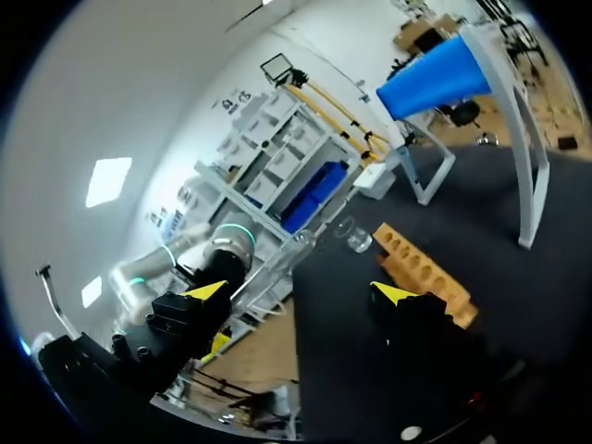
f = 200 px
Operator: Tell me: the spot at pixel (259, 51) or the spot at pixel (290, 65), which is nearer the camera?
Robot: the spot at pixel (290, 65)
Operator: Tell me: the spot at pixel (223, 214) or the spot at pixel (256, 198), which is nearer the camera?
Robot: the spot at pixel (256, 198)
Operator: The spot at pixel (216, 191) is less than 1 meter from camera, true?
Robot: no
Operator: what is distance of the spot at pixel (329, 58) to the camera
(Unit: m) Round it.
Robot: 2.0 meters
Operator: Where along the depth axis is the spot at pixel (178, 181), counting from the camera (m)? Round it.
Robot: 2.3 meters
